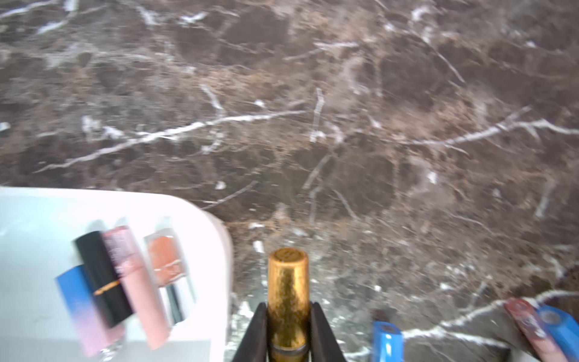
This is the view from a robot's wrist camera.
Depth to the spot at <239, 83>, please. Its depth is about 21.7 centimeters.
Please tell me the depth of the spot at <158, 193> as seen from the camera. 20.3 centimeters.
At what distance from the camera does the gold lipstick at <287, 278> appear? Its depth is about 8.1 centimeters.
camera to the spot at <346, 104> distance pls Depth: 21.7 centimeters.
